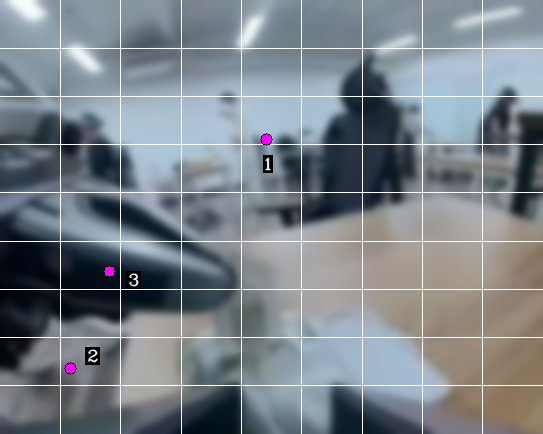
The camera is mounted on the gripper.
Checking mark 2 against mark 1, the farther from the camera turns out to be mark 1.
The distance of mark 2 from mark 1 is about 553 cm.
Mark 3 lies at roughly 9 cm from the camera.
